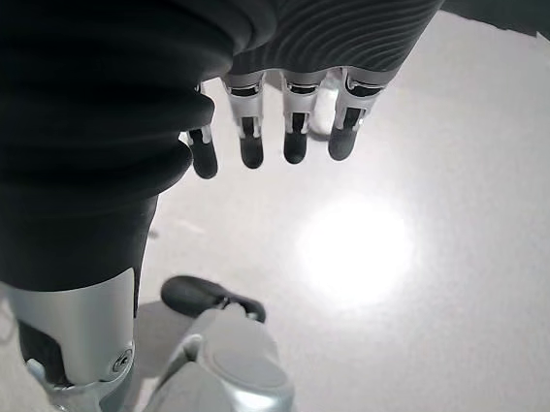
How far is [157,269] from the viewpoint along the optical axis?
1.719 feet

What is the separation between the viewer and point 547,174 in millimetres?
587

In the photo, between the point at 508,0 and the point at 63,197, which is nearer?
the point at 63,197

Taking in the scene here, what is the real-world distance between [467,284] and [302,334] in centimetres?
32.0

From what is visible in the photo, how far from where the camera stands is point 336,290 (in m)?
0.538

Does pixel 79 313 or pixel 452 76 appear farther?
pixel 452 76

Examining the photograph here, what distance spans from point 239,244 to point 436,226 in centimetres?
37.0

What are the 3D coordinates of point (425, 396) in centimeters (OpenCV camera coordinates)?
(26.8, 33.9, 52.9)

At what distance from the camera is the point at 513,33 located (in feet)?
2.037

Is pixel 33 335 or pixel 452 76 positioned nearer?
pixel 33 335

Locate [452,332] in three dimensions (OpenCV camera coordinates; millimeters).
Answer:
(323, 232, 541)

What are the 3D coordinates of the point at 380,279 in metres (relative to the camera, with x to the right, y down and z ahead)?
(0.194, 0.137, 0.545)

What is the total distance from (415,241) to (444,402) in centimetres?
28.7

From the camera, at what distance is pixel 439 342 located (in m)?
0.538

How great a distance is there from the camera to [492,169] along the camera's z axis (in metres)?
0.581

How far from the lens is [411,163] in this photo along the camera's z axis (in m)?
0.573

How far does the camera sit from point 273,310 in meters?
0.525

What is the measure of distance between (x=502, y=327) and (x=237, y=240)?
51.2 cm

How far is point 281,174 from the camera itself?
1.819ft

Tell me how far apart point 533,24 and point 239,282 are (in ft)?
2.659

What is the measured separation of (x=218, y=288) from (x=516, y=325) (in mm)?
550
